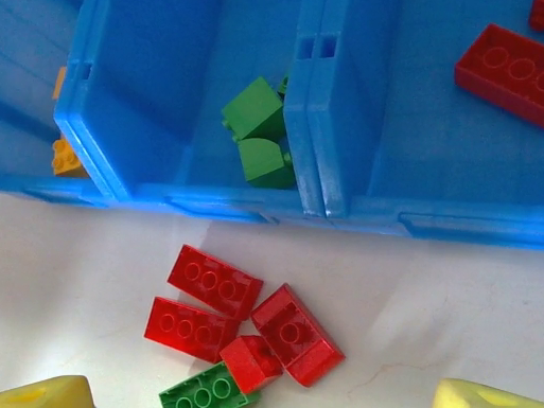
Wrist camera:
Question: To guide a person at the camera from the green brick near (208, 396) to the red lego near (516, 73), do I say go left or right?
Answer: right

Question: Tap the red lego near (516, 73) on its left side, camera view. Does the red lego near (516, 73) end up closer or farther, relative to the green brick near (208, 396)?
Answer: farther

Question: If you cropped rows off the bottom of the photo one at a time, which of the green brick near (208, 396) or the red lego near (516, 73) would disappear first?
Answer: the green brick

